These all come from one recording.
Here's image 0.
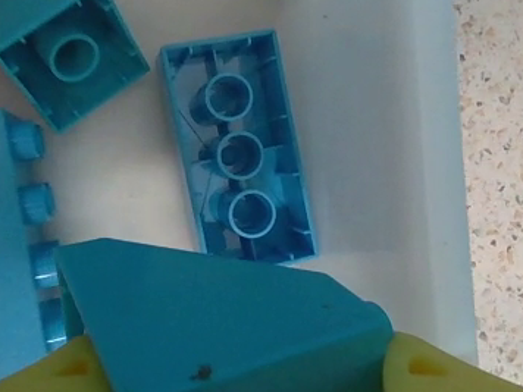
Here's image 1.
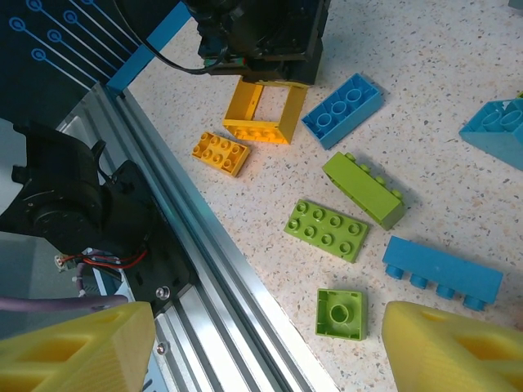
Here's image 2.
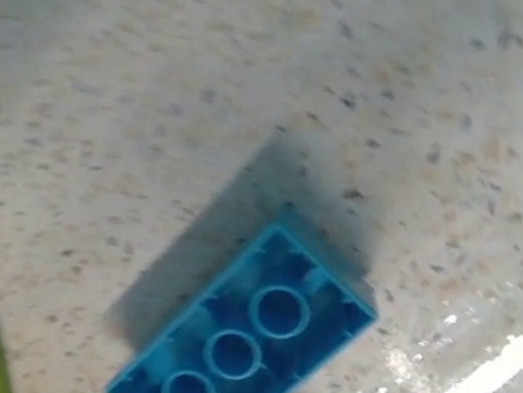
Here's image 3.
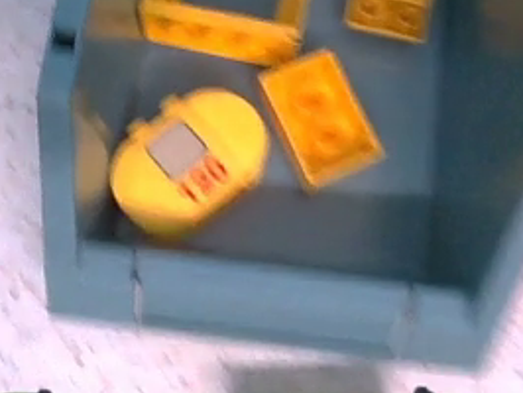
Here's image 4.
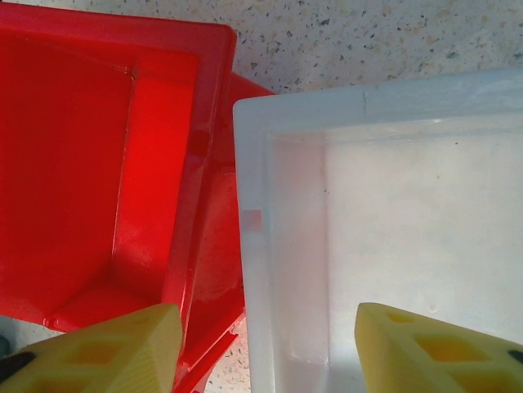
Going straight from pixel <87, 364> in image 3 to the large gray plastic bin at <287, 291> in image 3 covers 10.0 centimetres.
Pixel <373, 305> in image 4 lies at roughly 8.6 centimetres from the camera.
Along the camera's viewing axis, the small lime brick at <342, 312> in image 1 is 22.5 centimetres out.
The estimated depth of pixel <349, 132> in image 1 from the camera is 28.8 centimetres.
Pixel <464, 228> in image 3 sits 27.5 centimetres from the camera.
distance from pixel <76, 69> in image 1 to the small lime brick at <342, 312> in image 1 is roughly 53.6 centimetres
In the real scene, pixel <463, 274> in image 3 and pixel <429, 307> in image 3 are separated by 2.2 centimetres, point to point.
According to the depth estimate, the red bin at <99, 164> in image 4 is 19.0 centimetres from the camera.
